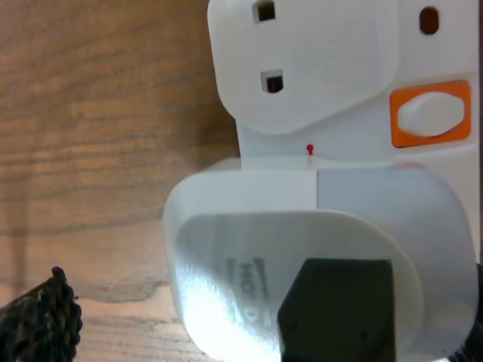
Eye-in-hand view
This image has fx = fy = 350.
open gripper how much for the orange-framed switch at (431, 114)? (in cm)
2.1 centimeters
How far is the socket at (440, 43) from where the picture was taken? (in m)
0.084 meters
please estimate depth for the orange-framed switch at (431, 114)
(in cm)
8.8 centimeters
